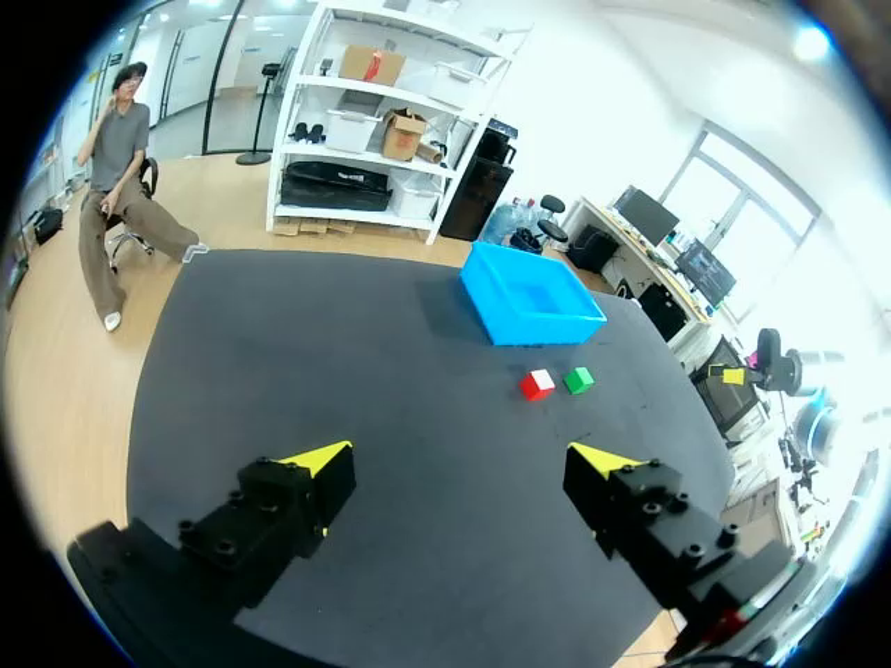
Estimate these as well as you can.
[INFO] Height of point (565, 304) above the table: 26 mm
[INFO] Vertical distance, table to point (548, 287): 17 mm
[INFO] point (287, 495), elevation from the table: 172 mm
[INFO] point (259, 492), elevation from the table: 167 mm
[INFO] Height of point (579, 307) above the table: 46 mm
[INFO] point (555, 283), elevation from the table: 36 mm
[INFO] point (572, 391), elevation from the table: 0 mm
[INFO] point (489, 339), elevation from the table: 0 mm
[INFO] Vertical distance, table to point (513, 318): 57 mm
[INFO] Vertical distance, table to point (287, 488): 174 mm
